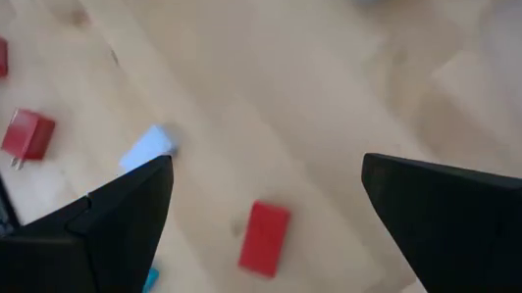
In reality, the red block at 268,222 is three centimetres wide.
The longest side of the red block at 268,222 is approximately six centimetres.
By my estimate, the red block at 268,222 is twenty-nine centimetres from the camera.
